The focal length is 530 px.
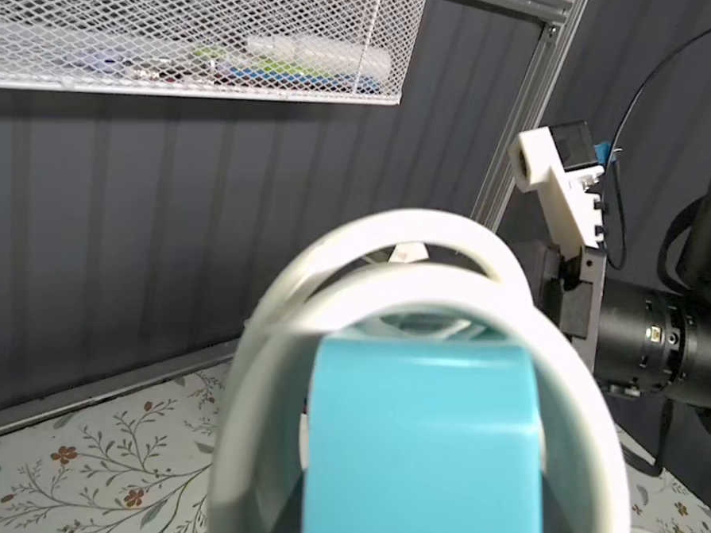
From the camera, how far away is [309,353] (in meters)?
0.095

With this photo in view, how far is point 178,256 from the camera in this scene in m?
0.594

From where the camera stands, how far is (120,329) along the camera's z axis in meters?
0.608

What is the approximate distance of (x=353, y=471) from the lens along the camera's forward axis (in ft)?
0.243

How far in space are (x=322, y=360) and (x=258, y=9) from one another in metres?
0.406

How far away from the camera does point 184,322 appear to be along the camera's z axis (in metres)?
0.656

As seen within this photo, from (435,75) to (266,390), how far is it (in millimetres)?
624

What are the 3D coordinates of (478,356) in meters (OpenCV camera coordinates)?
(0.018, 0.012, 0.076)

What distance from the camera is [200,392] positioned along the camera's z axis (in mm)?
623

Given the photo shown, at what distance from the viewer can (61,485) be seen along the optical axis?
1.696 feet

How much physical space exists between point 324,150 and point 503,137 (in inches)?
13.19

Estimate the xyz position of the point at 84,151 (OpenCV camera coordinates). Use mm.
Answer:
(-226, -94, 473)

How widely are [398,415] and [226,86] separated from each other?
33.7 centimetres

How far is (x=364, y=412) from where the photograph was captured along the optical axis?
0.074m

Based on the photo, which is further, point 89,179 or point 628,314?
point 89,179

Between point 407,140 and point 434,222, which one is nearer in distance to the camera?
point 434,222

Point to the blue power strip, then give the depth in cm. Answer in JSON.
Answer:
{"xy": [422, 455], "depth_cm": 7.3}

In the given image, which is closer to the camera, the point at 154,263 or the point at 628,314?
the point at 628,314
